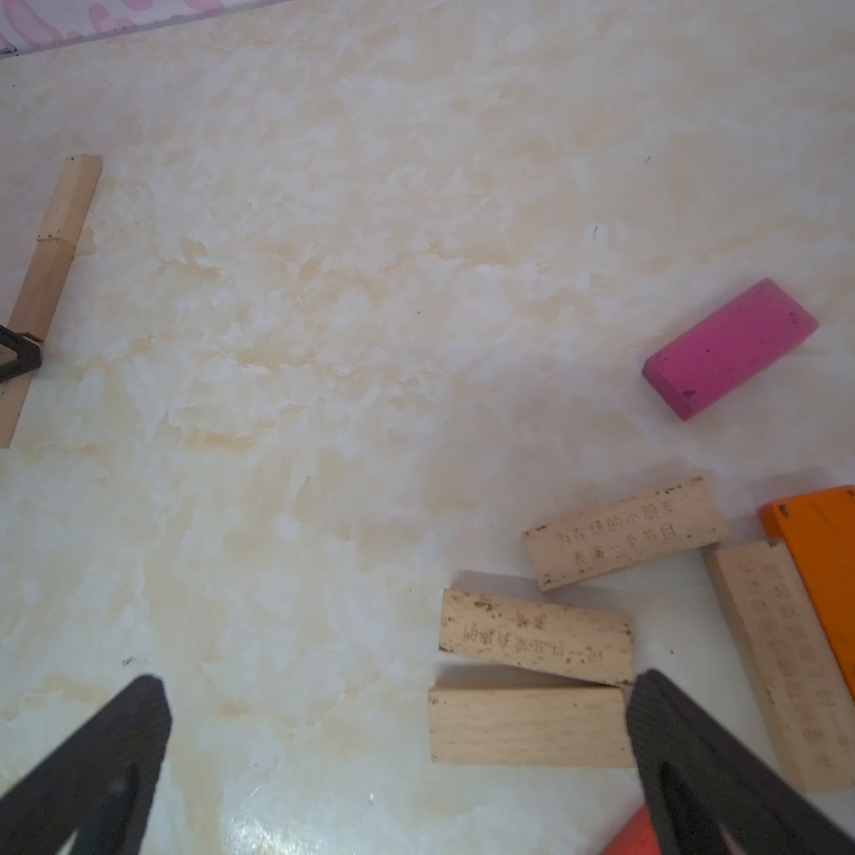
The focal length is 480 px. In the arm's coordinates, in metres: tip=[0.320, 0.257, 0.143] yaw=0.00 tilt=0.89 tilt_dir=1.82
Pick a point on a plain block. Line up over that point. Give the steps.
Plain block: at (525, 715)
Going straight down, the gripper lands at: (480, 668)
Offset right in the image ≈ 0.019 m
Offset up in the image ≈ -0.014 m
Image right, in the arm's axes = (cos(yaw), sin(yaw)) = (cos(0.00), sin(0.00)) = (1.000, 0.000)
Image up, in the arm's axes = (-sin(yaw), cos(yaw)) = (0.000, 1.000)
Move = offset right × image right + offset up × image up = 0.019 × (1.000, 0.000) + (-0.014) × (0.000, 1.000) = (0.019, -0.014) m
Target = tip + move = (0.320, 0.257) + (0.019, -0.014) = (0.339, 0.243) m
Distance to move = √(0.019² + (-0.014)²) = 0.024 m
Lined up already (within 0.02 m)? 0.024 ≥ 0.02, so no
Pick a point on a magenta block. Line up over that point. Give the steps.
Magenta block: at (729, 348)
Going straight down, the gripper lands at: (480, 668)
Offset right in the image ≈ 0.116 m
Offset up in the image ≈ 0.119 m
Image right, in the arm's axes = (cos(yaw), sin(yaw)) = (cos(0.00), sin(0.00)) = (1.000, 0.000)
Image up, in the arm's axes = (-sin(yaw), cos(yaw)) = (0.000, 1.000)
Move = offset right × image right + offset up × image up = 0.116 × (1.000, 0.000) + 0.119 × (0.000, 1.000) = (0.116, 0.119) m
Target = tip + move = (0.320, 0.257) + (0.116, 0.119) = (0.436, 0.376) m
Distance to move = √(0.116² + 0.119²) = 0.166 m
Lined up already (within 0.02 m)? 0.166 ≥ 0.02, so no
